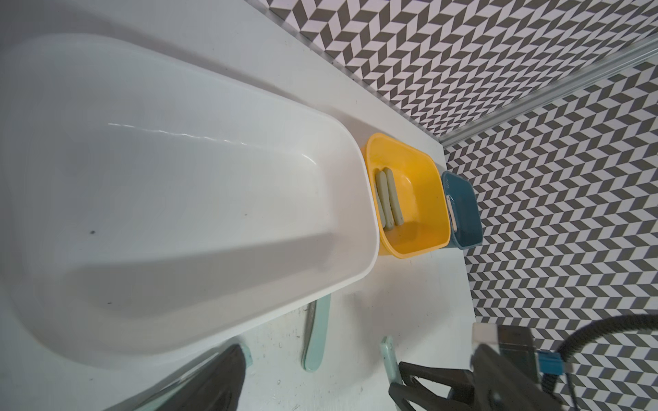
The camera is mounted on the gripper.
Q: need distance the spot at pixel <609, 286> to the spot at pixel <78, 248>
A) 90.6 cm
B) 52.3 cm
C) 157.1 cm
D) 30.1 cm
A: A
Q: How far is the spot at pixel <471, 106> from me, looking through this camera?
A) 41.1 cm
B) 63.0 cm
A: B
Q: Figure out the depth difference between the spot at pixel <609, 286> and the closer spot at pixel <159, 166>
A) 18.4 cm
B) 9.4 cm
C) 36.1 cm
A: C
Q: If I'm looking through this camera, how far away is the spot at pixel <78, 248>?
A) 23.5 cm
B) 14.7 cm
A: B
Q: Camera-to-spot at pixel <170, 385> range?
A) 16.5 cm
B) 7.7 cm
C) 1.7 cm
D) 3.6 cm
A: A
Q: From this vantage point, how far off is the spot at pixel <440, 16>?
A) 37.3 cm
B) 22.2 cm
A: A
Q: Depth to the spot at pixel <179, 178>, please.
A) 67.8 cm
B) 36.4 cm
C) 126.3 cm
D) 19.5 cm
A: D
